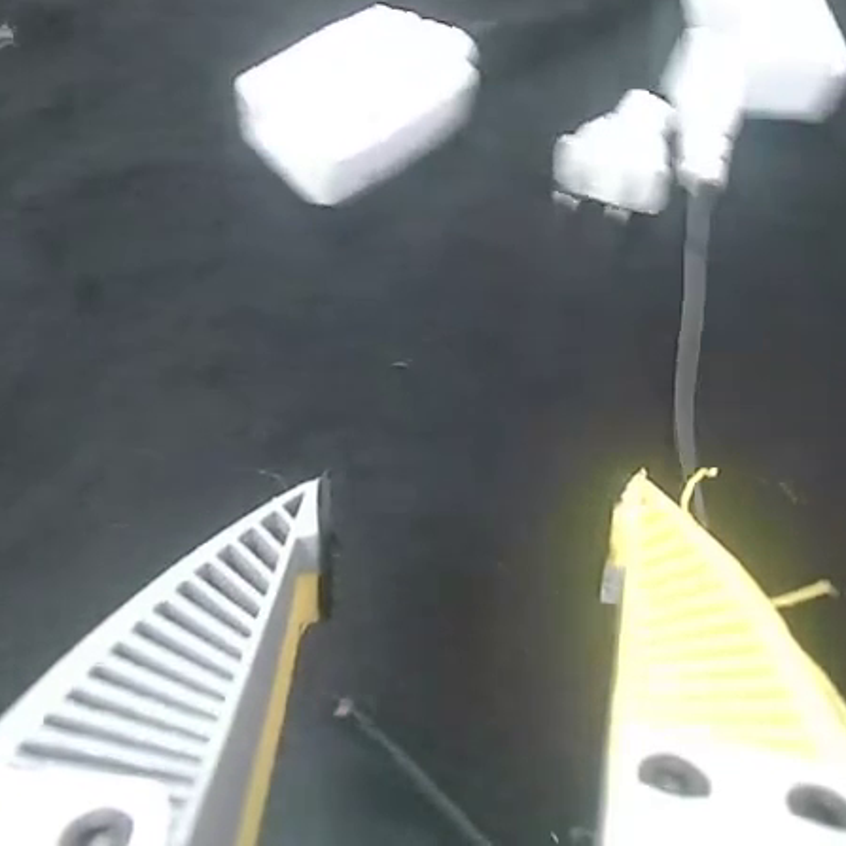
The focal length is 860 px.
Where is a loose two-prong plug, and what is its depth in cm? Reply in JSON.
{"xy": [619, 152], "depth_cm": 22.0}
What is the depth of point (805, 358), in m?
0.217
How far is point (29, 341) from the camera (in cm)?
18.2
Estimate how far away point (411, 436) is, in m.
0.187
